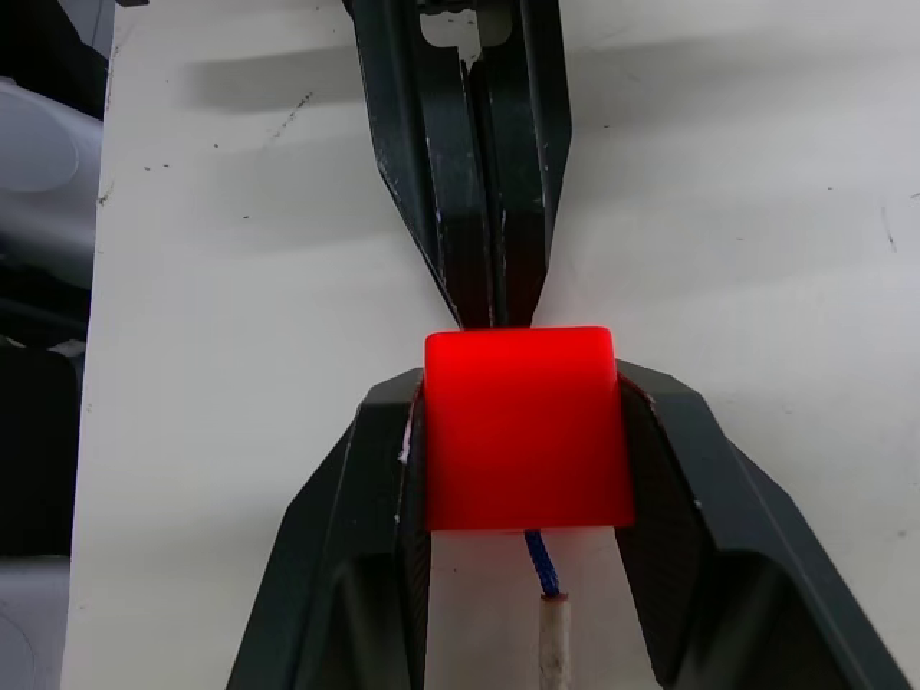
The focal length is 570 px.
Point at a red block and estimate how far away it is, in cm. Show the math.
Position in the image: (523, 426)
Opposite edges: (524, 328), (530, 527)
Size in pixels = √((530 − 524)² + (527 − 328)²) = 199 px
True size ≈ 2.9 cm
Depth = focal length × true size / size in pixels = 570 × 2.9 / 199 = 8.3 cm
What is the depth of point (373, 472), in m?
0.066
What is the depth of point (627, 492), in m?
0.077
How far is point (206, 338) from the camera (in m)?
0.108
